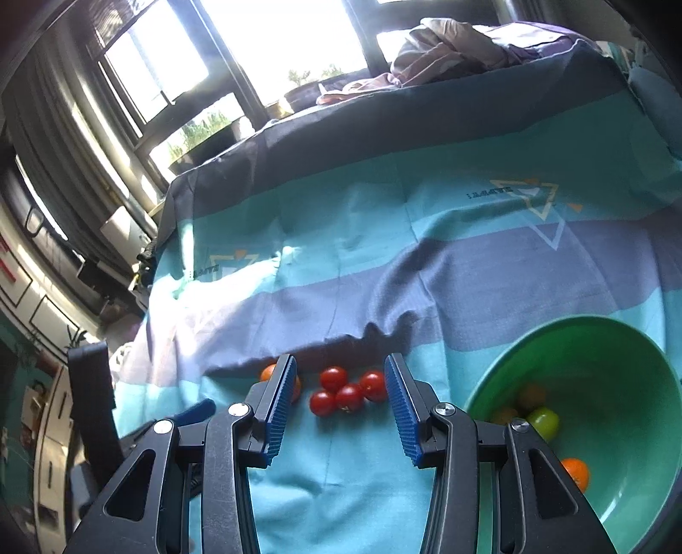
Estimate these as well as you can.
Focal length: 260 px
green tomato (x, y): (x=544, y=422)
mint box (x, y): No mint box in this image
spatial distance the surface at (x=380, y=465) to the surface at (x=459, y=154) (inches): 19.8
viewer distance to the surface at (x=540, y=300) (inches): 8.9
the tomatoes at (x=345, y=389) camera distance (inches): 9.4
